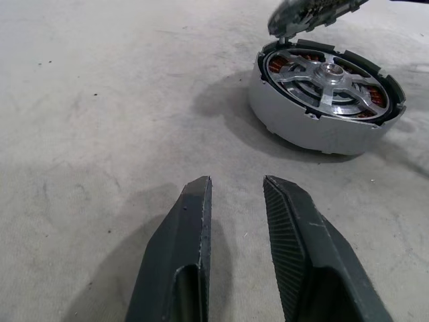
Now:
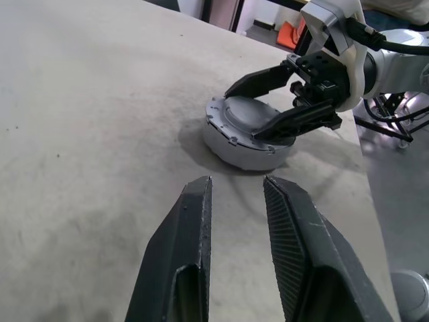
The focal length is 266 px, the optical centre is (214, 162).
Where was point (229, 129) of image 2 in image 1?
moved
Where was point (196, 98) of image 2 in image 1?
[264, 24]
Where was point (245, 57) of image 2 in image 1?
out of view
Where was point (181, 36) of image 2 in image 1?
out of view
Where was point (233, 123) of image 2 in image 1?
moved
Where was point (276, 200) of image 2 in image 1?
on the gripper
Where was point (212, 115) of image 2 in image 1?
moved
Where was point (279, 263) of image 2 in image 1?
on the gripper
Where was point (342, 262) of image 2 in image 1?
on the gripper
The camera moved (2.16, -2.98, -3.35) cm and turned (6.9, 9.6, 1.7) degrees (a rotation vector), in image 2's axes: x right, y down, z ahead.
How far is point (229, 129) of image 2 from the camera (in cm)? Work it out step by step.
In image 1: it moved, so can't triangulate
Depth: about 23.1 cm
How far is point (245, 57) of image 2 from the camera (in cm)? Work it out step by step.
In image 1: out of view, so can't triangulate
Depth: about 45.8 cm
